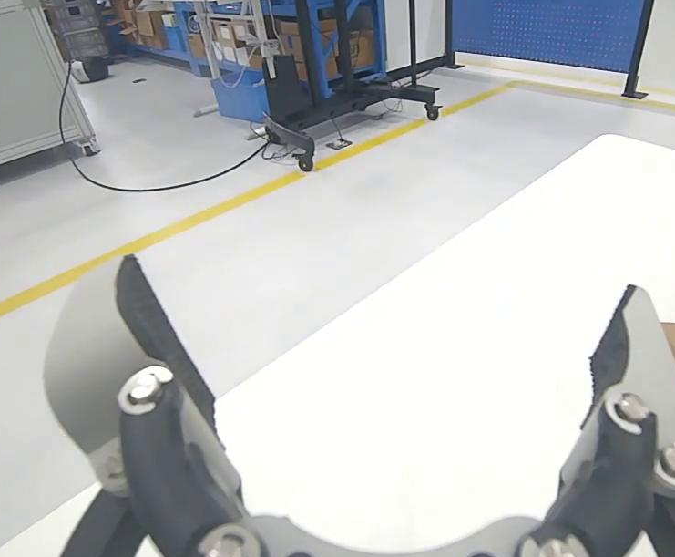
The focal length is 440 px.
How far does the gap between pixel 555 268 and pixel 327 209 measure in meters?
1.426

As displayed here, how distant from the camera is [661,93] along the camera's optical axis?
2.580 m

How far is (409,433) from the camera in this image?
331 millimetres

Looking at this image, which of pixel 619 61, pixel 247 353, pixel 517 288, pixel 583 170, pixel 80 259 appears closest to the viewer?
pixel 517 288

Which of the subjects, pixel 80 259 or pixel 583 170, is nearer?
pixel 583 170

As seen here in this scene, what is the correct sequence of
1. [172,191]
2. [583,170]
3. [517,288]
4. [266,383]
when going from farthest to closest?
[172,191], [583,170], [517,288], [266,383]

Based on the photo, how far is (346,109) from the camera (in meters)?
2.535

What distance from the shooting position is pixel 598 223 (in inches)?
20.64

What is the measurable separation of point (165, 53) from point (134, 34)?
2.320 ft

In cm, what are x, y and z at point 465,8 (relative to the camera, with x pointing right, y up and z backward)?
(99.6, 212.4, -323.2)

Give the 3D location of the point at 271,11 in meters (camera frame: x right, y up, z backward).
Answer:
(-0.373, 1.483, -2.417)

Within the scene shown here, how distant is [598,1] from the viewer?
2509 mm

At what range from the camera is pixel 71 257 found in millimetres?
1761

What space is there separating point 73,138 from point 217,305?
1.767 meters

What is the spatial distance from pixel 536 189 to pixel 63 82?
2.651 meters

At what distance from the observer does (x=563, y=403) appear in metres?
0.335

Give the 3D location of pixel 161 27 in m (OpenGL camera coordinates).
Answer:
(-1.671, 2.377, -4.230)

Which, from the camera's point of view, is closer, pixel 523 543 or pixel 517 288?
pixel 523 543

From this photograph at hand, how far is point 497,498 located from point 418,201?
1619 mm

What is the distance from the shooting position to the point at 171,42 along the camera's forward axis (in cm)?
418.7

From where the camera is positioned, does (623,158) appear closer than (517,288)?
No

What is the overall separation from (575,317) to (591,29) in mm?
3152

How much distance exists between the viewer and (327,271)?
4.913ft
